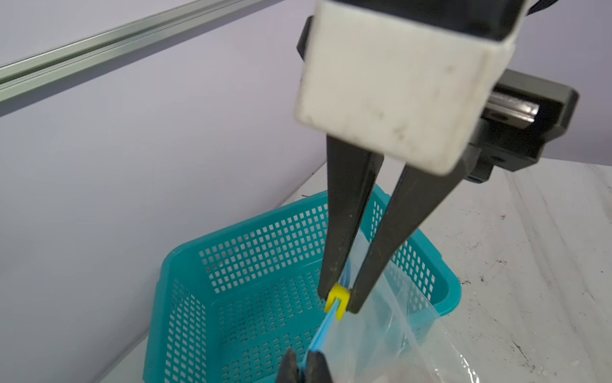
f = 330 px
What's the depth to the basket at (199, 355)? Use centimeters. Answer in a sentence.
The depth of the basket at (199, 355) is 45.7 cm.
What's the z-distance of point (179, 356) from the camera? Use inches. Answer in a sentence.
The depth of point (179, 356) is 16.5 in.
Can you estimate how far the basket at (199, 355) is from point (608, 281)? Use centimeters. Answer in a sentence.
The basket at (199, 355) lies at a distance from point (608, 281) of about 54.5 cm.
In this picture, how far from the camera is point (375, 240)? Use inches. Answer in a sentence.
Point (375, 240) sits 5.3 in from the camera.
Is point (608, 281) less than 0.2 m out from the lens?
No.
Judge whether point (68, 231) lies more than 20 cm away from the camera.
Yes.
